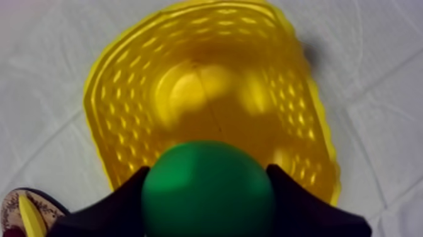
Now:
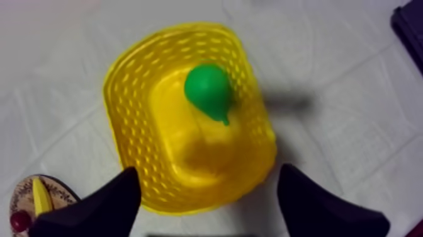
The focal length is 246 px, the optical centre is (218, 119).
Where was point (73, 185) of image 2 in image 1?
[65, 202]
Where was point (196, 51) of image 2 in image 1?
[217, 32]
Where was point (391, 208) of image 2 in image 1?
out of view
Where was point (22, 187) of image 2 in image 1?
[10, 201]
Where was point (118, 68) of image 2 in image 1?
[104, 66]
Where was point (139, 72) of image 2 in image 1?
[136, 65]
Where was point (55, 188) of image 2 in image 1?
[45, 205]
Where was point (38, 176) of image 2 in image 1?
[24, 190]
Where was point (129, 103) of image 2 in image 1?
[124, 109]
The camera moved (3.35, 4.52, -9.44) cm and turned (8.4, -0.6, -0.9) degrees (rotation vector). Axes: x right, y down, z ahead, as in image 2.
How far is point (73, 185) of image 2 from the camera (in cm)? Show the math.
Same point in image 1: (65, 202)
Lens distortion: too large to triangulate
Depth by eye: about 38.4 cm
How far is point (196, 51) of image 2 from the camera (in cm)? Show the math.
Same point in image 1: (217, 32)
Lens distortion: too large to triangulate
Depth by eye: about 33.2 cm
